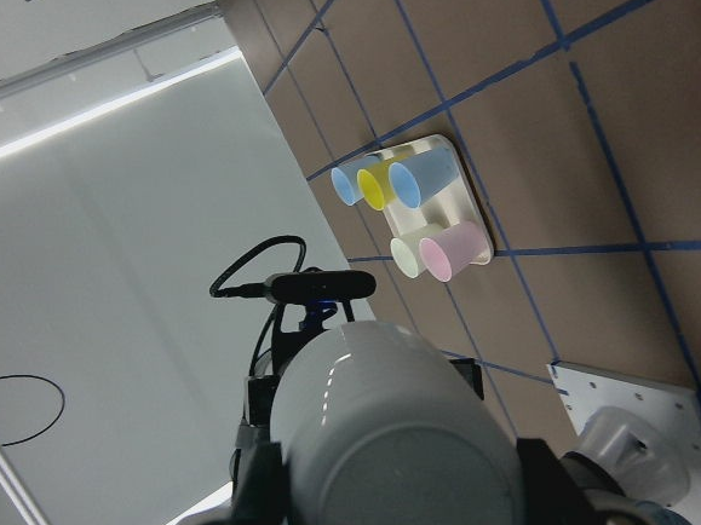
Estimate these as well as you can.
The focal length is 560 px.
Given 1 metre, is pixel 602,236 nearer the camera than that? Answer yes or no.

Yes.

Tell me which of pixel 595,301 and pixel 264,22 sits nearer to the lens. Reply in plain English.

Going with pixel 595,301.

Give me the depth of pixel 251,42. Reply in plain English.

Pixel 251,42 sits about 1.327 metres away.

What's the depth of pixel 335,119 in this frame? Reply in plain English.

The depth is 1.132 metres.

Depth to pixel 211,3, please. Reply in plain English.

About 1.440 metres.

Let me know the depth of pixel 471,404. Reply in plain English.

I'd estimate 0.146 metres.

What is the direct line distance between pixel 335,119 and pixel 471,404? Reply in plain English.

Approximately 1.041 metres.

